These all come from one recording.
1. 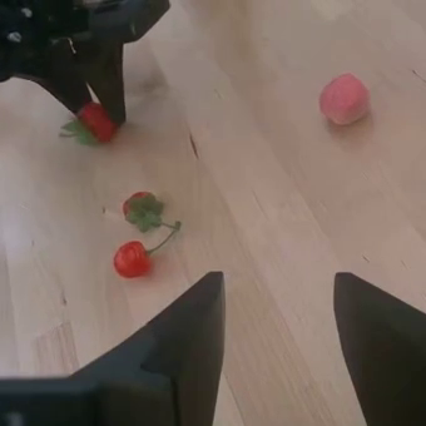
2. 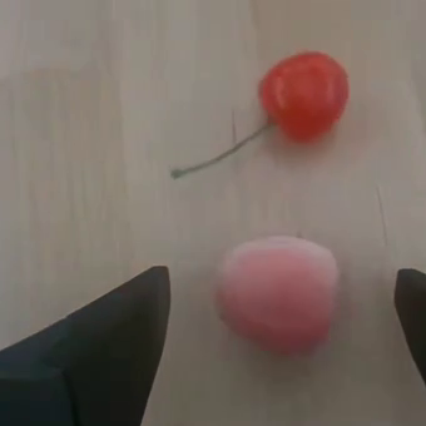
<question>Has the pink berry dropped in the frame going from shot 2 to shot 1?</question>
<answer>no</answer>
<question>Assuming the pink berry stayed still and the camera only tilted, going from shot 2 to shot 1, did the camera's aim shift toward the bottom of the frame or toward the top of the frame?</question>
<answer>toward the bottom of the frame</answer>
